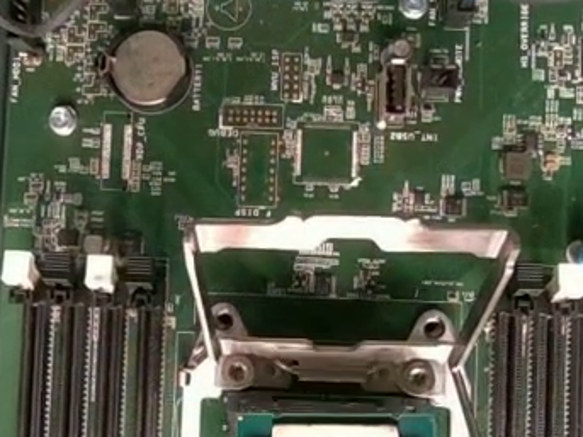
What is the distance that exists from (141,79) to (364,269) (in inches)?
3.06

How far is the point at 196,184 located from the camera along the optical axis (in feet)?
0.598

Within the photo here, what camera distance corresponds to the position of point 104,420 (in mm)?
177

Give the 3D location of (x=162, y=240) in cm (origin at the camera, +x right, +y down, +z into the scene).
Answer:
(-3.5, 0.6, 18.2)

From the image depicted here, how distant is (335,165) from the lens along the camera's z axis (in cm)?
18.2

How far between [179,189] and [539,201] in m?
0.097

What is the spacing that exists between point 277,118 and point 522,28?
0.072 m

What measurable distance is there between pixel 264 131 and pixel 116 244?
50 mm

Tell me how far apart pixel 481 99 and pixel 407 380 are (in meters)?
0.078

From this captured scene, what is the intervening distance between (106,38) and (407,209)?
0.312 ft

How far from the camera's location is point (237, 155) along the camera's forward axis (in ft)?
0.599

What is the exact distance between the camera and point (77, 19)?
7.29 inches

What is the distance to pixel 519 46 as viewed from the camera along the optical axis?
183 mm

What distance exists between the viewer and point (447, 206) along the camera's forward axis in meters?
0.181

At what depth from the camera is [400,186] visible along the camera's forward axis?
18.2 cm

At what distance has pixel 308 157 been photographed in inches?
7.18

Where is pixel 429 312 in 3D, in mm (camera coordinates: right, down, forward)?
(36, 25, 179)

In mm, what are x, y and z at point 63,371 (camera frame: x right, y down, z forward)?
(-60, 40, 177)
